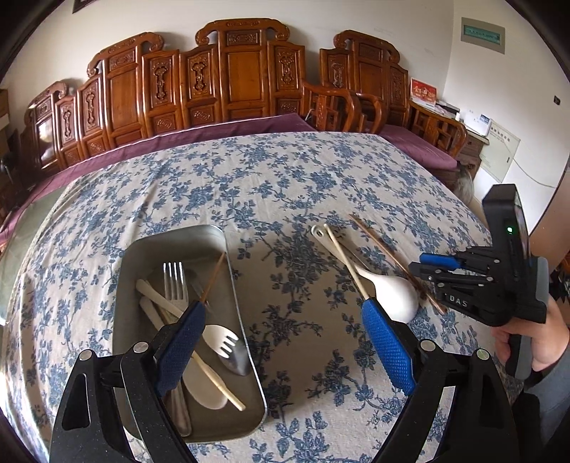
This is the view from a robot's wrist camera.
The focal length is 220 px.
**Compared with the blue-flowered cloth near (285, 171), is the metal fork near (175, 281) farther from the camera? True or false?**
false

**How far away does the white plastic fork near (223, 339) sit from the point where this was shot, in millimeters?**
193 mm or so.

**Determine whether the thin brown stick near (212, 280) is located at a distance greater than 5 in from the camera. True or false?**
true

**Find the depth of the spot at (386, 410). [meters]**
About 0.148 m.

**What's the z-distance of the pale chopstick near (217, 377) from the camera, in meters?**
I'd say 0.154 m.

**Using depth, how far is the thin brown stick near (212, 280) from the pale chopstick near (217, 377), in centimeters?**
About 11.3 cm apart.

